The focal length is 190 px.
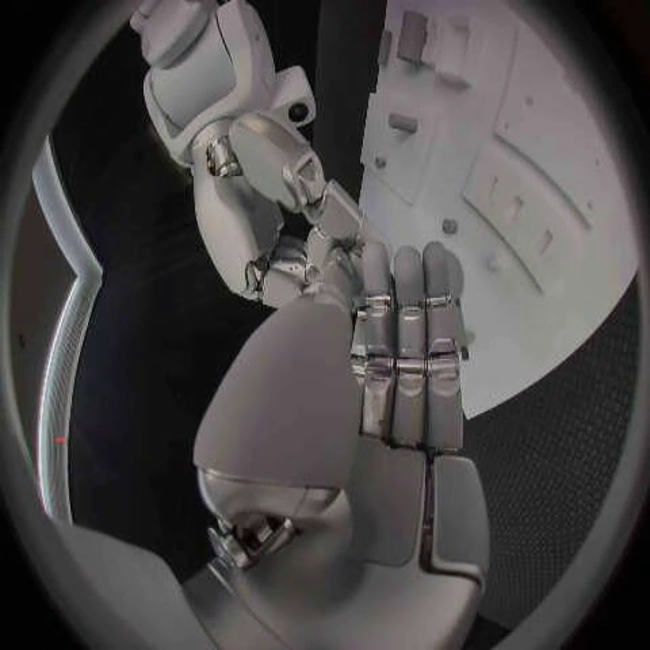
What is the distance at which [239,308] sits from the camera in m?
0.805

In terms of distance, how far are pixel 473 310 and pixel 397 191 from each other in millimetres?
170

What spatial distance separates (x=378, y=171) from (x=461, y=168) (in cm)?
14.6

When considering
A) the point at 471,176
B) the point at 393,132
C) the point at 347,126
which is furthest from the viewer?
the point at 347,126

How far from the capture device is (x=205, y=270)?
2.973ft

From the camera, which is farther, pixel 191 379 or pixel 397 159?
pixel 191 379

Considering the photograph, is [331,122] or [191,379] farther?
[191,379]

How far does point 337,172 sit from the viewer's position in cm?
42.0

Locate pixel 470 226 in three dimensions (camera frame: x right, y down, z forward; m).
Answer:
(0.155, -0.086, 0.153)

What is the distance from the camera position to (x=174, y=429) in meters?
0.534

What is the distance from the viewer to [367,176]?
0.306m

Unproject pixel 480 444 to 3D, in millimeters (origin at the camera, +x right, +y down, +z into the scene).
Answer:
(213, 133, 183)

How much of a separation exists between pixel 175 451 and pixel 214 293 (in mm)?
626

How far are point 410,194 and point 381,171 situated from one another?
0.232 ft

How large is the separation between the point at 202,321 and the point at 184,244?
650mm

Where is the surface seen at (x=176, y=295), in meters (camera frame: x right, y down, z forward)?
(-0.853, -0.135, 0.822)

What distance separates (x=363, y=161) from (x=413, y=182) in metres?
0.128

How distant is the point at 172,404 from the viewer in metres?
0.579

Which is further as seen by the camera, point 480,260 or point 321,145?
point 321,145

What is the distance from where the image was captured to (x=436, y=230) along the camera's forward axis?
7.86 inches

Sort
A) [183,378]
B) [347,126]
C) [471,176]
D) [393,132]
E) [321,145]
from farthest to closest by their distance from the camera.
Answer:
[183,378] → [321,145] → [347,126] → [393,132] → [471,176]

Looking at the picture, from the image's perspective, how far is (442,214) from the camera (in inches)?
7.26

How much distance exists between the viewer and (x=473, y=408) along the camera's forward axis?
192mm
